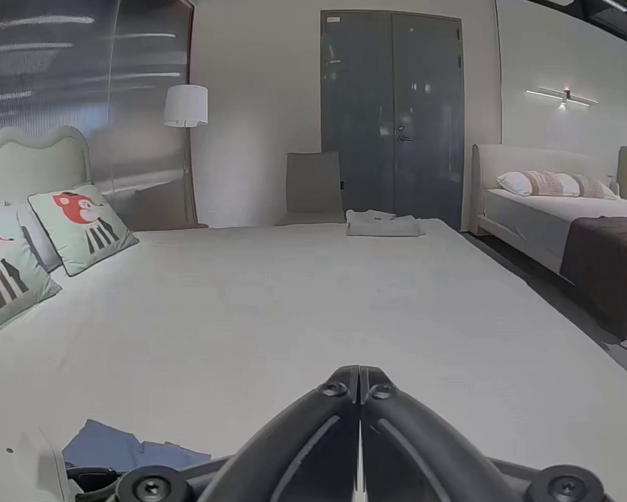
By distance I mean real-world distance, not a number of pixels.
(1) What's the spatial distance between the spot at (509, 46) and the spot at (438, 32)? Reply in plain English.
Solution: Taking depth into account, the spot at (509, 46) and the spot at (438, 32) are 0.83 m apart.
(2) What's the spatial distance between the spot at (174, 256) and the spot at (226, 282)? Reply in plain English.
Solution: Taking depth into account, the spot at (174, 256) and the spot at (226, 282) are 0.39 m apart.
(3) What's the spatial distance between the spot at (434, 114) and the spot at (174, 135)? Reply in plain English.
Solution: Taking depth into account, the spot at (434, 114) and the spot at (174, 135) are 2.54 m apart.
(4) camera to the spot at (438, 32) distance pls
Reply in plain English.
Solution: The camera is separated from the spot at (438, 32) by 2.27 m.
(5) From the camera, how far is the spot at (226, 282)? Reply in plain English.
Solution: The camera's distance to the spot at (226, 282) comes out to 0.79 m.
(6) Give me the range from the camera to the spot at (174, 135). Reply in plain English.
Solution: Relative to the camera, the spot at (174, 135) sits at a depth of 2.53 m.
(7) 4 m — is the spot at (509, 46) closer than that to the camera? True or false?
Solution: True
